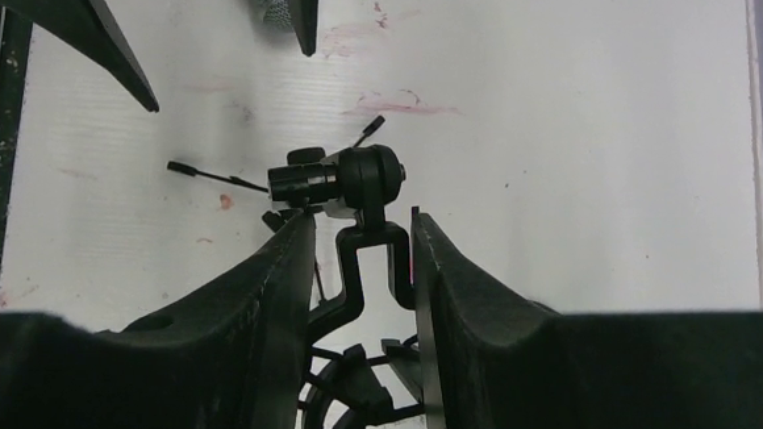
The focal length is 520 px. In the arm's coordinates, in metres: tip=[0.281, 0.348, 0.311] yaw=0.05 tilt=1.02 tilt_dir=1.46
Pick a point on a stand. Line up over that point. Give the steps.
Stand: at (354, 178)
Going straight down, the gripper lands at: (362, 225)
Gap right in the picture ≈ -0.005 m
Gap up in the picture ≈ 0.012 m
Picture right, in the arm's axes = (cos(yaw), sin(yaw)) = (cos(0.05), sin(0.05)) = (0.999, 0.050)
Picture up, in the arm's axes = (-sin(yaw), cos(yaw)) = (-0.050, 0.999)
Move = gap right * picture right + gap up * picture up = -0.005 * (0.999, 0.050) + 0.012 * (-0.050, 0.999) = (-0.006, 0.012) m
Target = tip + move = (0.281, 0.348) + (-0.006, 0.012) = (0.275, 0.360) m
Length of the move = sqrt((-0.006)^2 + 0.012^2) = 0.013 m
Lined up before moving (within 0.02 m)? 0.013 < 0.02, so yes
